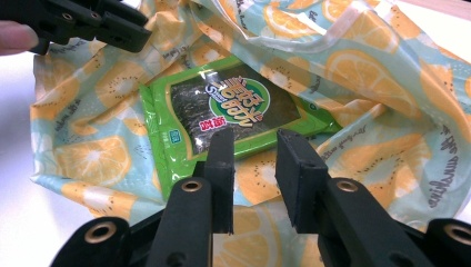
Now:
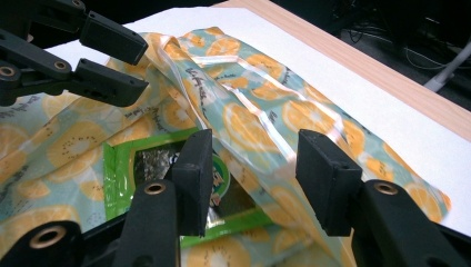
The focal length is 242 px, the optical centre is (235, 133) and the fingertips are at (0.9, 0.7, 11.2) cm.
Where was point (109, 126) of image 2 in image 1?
[149, 66]
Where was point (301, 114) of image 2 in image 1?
[343, 6]
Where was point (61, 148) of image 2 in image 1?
[108, 87]
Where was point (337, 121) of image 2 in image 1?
[383, 3]
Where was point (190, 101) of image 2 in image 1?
[227, 15]
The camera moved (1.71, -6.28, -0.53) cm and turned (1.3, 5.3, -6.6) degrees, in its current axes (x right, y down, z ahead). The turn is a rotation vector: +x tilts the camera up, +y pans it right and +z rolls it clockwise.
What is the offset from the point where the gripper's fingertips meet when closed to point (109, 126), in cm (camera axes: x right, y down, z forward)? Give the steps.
In image 1: (149, 66)
Lens distortion: small
Corrected for the turn = (149, 66) rotated by (-1.3, -5.3, 6.6) degrees = (132, 59)
Parallax in y = 59 - 126 = -67 px
Pixels from centre = 59 - 133 = -74 px
Depth = (focal length * move down - pixels from centre * move ahead) / parallax = (242 * (-6.28) - (-74) * (-0.53)) / (-67) = (-1519.76 - 39.22) / (-67) = -1558.98 / (-67) = 23.3 cm
Right of the camera = (x - centre x) * depth / focal length = (109 - 235) * 23.3 / 242 = -12.1 cm
Down from the camera = (y - centre y) * depth / focal length = (126 - 133) * 23.3 / 242 = -0.7 cm
Offset = (right, down, depth) - fingertips = (-12.1, -0.7, 23.3) - (0.9, 0.7, 11.2) = (-13.0, -1.4, 12.1) cm
Between the fingers? no
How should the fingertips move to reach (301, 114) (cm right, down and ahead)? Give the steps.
In image 1: (343, 6)
Lens distortion: small
Corrected for the turn = (343, 6) rotated by (-1.3, -5.3, 6.6) degrees = (329, 29)
Parallax in y = 29 - 114 = -85 px
Pixels from centre = 29 - 133 = -104 px
Depth = (focal length * move down - pixels from centre * move ahead) / parallax = (242 * (-6.28) - (-104) * (-0.53)) / (-85) = (-1519.76 - 55.12) / (-85) = -1574.88 / (-85) = 18.5 cm
Right of the camera = (x - centre x) * depth / focal length = (301 - 235) * 18.5 / 242 = 5.0 cm
Down from the camera = (y - centre y) * depth / focal length = (114 - 133) * 18.5 / 242 = -1.5 cm
Offset = (right, down, depth) - fingertips = (5.0, -1.5, 18.5) - (0.9, 0.7, 11.2) = (4.1, -2.2, 7.3) cm
Between the fingers? no
